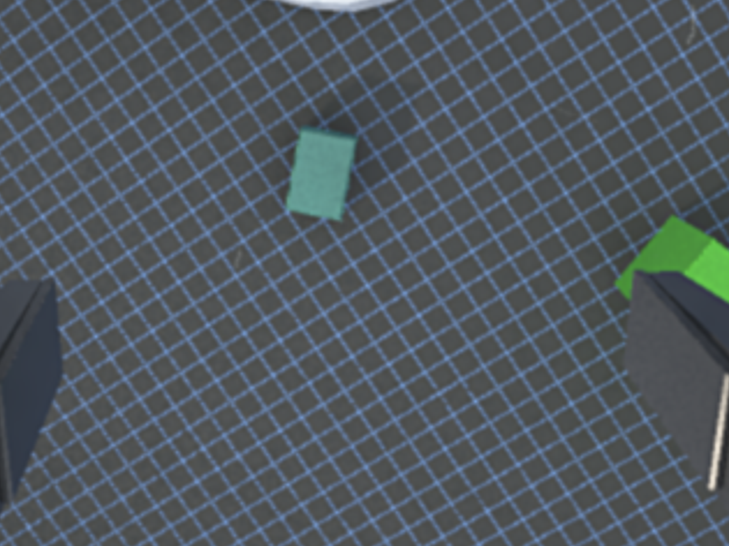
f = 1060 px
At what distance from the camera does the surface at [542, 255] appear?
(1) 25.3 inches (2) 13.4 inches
(2)
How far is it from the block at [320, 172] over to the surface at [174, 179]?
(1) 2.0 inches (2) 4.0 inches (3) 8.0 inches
(1)
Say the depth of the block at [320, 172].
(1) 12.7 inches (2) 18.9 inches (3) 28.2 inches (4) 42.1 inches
(1)
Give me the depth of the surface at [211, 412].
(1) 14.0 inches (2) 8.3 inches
(1)
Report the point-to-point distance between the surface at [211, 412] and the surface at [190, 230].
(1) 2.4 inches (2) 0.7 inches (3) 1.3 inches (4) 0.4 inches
(1)
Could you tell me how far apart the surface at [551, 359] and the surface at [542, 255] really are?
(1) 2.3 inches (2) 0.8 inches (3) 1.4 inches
(3)
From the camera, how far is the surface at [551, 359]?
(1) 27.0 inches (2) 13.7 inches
(2)
